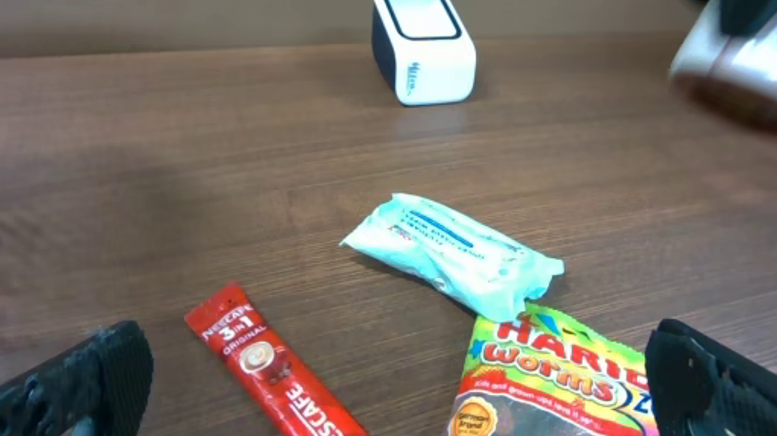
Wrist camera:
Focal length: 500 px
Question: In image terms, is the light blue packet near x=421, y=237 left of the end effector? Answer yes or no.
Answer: no

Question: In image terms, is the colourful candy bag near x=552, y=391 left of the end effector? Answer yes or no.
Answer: no

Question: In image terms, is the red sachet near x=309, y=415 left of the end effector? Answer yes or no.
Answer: yes

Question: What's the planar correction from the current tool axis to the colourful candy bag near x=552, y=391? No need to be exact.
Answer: 0.07 metres to the right; 0.13 metres down

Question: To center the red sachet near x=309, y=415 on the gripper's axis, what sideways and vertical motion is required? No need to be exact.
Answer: 0.05 metres to the left; 0.14 metres down

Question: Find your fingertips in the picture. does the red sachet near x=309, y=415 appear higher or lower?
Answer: lower

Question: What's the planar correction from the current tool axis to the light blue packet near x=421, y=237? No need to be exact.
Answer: 0.01 metres to the right; 0.11 metres down

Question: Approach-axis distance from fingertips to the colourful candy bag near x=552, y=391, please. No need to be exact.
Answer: about 0.10 metres

